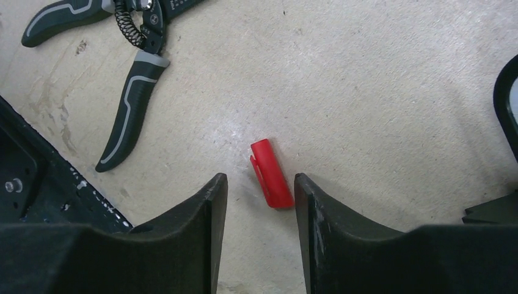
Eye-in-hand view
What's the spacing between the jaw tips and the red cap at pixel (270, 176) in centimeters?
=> 1.4
